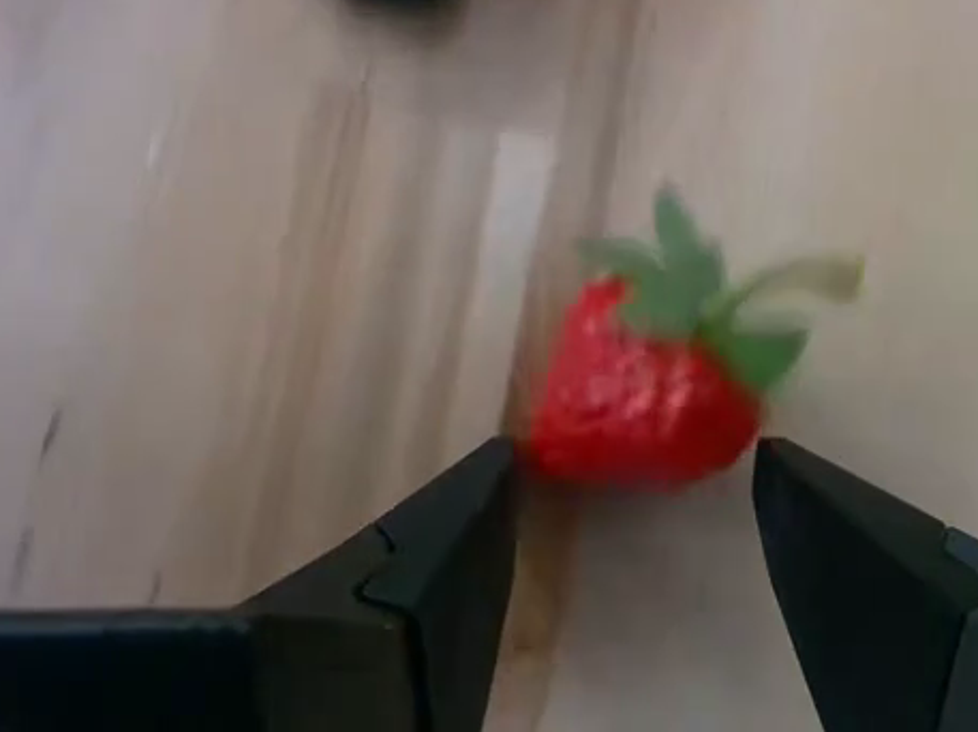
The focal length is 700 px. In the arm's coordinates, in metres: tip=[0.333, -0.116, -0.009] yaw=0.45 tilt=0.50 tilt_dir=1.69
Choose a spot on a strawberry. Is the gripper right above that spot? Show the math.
Strawberry: at (645, 386)
Spot straight below the gripper: (651, 473)
Gap right in the picture ≈ -0.005 m
Gap up in the picture ≈ 0.012 m
Picture right, in the arm's axes = (cos(yaw), sin(yaw)) = (cos(0.45), sin(0.45)) = (0.900, 0.435)
Picture up, in the arm's axes = (-sin(yaw), cos(yaw)) = (-0.435, 0.900)
Move = gap right · picture right + gap up · picture up = -0.005 · (0.900, 0.435) + 0.012 · (-0.435, 0.900) = (-0.010, 0.009) m
Goal = tip + move = (0.333, -0.116) + (-0.010, 0.009) = (0.323, -0.107) m
Length of the move = √((-0.010)² + 0.009²) = 0.013 m
Lined up (within 0.02 m)? 0.013 < 0.02, so yes
